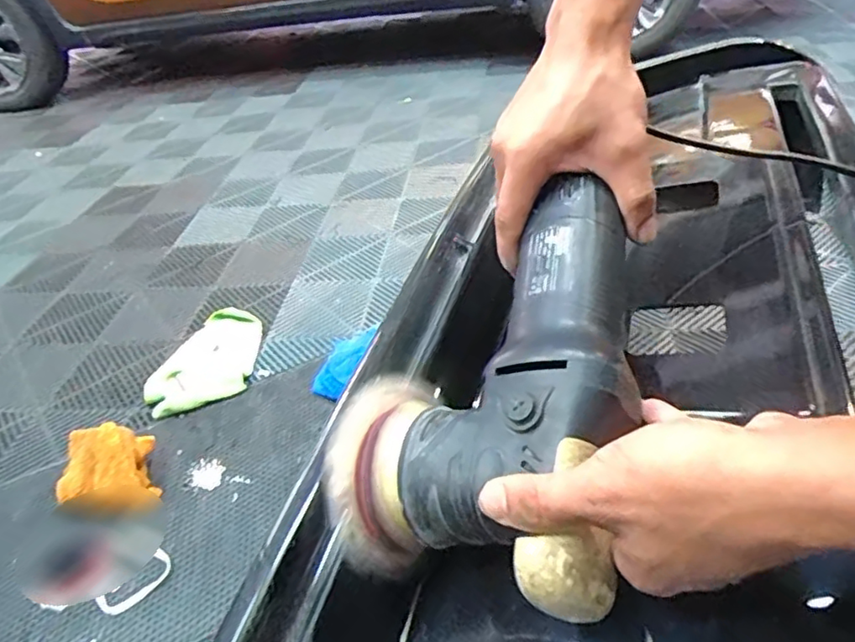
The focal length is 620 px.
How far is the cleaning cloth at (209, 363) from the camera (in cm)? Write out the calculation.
Opposite edges: (155, 419), (257, 317)
Actual span ≈ 28.7 cm
Span in the image = √((257 - 155)² + (419 - 317)²) = 144 px
Distance from the camera = focal length × actual span / span in the image = 620 × 28.7 / 144 = 123.6 cm
